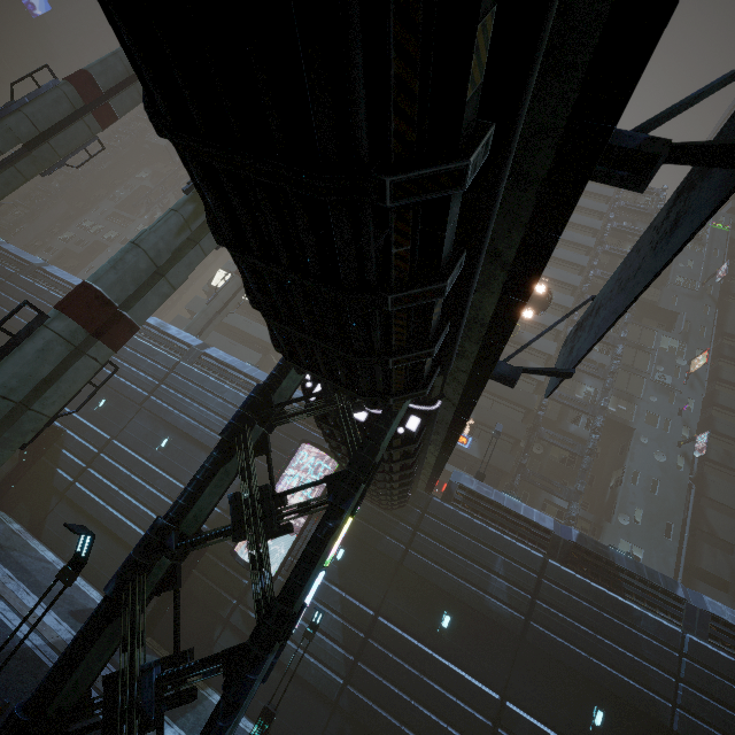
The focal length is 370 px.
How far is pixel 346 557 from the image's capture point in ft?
60.2

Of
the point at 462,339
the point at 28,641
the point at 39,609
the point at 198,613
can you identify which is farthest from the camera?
the point at 198,613

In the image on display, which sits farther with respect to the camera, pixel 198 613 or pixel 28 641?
pixel 198 613

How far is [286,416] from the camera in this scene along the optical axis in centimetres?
854

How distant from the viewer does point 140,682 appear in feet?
18.3

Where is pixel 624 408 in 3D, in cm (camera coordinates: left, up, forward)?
(-2364, -375, 3384)

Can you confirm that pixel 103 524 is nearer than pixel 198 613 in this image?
No

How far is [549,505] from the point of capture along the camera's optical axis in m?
31.2

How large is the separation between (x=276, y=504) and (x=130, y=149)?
7431 cm

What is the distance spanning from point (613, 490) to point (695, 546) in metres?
6.63

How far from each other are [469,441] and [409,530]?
1330cm

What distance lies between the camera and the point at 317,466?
20422 mm

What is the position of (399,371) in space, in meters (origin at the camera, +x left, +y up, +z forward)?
(-0.48, -0.06, 5.56)

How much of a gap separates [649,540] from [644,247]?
32.4 metres

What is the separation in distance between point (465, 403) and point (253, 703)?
16902 mm

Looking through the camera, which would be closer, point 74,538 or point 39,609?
point 39,609

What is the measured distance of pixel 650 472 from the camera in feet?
102

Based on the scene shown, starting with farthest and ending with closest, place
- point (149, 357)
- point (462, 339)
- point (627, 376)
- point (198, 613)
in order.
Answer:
point (627, 376) → point (149, 357) → point (198, 613) → point (462, 339)

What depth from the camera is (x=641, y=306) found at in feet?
131

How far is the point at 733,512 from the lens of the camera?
31.0 meters

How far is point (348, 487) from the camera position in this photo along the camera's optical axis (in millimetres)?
6602

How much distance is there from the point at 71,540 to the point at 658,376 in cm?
4668

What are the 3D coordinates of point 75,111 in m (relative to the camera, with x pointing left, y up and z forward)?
(13.68, 11.96, 17.20)
